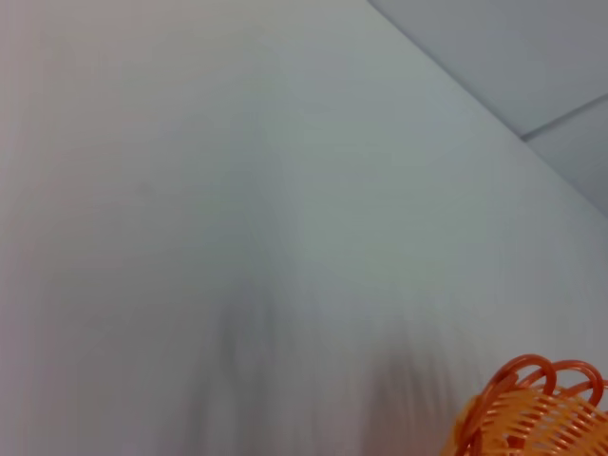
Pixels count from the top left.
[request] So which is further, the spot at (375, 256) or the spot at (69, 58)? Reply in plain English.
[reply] Of the two, the spot at (375, 256) and the spot at (69, 58), the farther is the spot at (375, 256).
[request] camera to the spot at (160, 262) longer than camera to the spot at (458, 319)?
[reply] No.
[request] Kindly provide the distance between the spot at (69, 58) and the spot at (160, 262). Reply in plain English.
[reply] Between the spot at (69, 58) and the spot at (160, 262), the distance is 70 mm.
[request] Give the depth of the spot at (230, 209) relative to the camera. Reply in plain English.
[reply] The photo places the spot at (230, 209) at a depth of 206 mm.
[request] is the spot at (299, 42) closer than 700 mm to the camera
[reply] Yes.
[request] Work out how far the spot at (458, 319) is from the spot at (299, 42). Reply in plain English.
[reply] The direct distance between the spot at (458, 319) and the spot at (299, 42) works out to 163 mm.
